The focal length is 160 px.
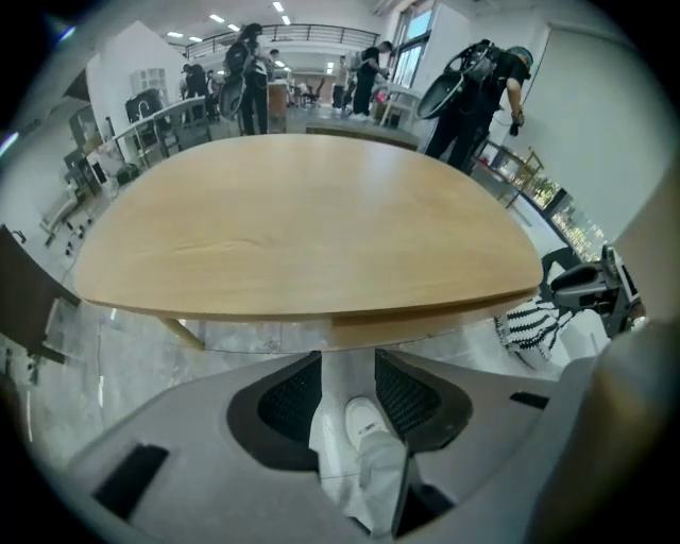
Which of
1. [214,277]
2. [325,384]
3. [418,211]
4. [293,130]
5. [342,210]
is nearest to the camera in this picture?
[214,277]

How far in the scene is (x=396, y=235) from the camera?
150 millimetres

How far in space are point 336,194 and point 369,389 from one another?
51.8cm

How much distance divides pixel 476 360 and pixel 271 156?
3.002 ft

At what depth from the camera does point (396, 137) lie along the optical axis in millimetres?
1845

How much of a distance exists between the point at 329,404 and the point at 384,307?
1.517 ft

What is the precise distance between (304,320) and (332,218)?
9.8cm

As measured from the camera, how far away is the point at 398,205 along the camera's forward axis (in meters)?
0.18

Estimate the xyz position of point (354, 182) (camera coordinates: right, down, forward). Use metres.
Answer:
(0.011, -0.124, 0.202)

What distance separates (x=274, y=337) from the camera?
0.48m

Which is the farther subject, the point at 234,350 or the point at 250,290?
the point at 234,350

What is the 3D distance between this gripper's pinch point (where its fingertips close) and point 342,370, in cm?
42.1

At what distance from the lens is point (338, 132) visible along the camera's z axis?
168.8cm

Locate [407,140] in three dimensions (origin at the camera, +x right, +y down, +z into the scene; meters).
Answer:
(0.885, -1.912, 1.857)

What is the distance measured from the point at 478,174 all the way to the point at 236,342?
7.908 feet

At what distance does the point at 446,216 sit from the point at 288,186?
0.692ft

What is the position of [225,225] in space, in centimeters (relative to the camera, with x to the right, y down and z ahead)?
(-11.2, -4.4, 12.6)

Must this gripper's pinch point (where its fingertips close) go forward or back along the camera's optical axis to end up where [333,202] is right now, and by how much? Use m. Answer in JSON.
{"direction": "forward", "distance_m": 0.056}

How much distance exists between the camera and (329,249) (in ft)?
0.42

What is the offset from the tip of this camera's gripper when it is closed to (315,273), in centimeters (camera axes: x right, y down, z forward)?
(-3.0, -5.3, 0.2)

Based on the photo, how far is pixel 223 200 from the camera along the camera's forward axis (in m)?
0.15

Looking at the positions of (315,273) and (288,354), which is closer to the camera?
(315,273)

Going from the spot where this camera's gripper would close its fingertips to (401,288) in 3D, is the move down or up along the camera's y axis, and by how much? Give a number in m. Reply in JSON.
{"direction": "up", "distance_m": 0.042}

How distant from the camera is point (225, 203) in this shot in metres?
0.14

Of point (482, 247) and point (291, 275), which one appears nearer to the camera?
point (291, 275)

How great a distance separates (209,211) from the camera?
0.13 m

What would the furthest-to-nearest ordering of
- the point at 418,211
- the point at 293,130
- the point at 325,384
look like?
the point at 293,130
the point at 325,384
the point at 418,211
